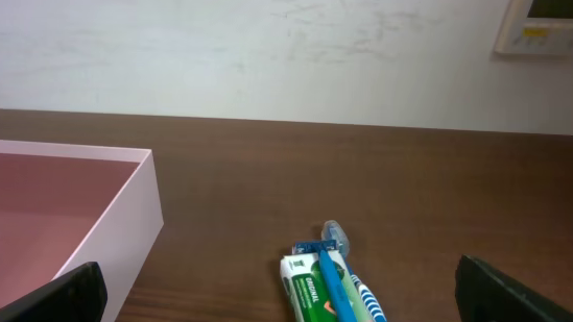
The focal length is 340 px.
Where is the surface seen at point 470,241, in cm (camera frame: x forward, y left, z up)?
(37.6, -19.7, -8.7)

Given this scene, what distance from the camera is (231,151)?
1.702ft

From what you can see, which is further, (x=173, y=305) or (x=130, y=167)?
(x=130, y=167)

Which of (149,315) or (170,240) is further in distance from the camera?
(170,240)

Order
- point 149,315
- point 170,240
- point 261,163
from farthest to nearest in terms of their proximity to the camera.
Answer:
1. point 261,163
2. point 170,240
3. point 149,315

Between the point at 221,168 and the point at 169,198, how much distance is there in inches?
3.66

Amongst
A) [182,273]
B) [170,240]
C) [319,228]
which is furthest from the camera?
[319,228]

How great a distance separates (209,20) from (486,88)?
48.5cm

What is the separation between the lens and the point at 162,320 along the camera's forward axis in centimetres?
26.7

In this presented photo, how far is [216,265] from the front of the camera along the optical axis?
321 mm

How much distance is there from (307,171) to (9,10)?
1.828ft

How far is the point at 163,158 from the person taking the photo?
488 mm

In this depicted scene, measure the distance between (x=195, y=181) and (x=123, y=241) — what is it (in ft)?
0.564

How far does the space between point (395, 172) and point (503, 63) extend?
0.931 ft

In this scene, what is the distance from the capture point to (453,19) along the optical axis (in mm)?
539

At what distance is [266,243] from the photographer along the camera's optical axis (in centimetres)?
35.3

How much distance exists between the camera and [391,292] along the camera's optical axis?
30.8 cm

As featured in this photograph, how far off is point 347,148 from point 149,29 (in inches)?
14.95

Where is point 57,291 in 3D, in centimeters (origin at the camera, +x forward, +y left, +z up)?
(7.1, 5.0, -2.9)

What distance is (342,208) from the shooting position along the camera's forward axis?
0.411 metres

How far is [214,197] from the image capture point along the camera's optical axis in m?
0.417

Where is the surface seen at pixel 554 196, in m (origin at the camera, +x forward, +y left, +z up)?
(0.463, -0.352, -0.047)

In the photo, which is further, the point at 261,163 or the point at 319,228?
the point at 261,163
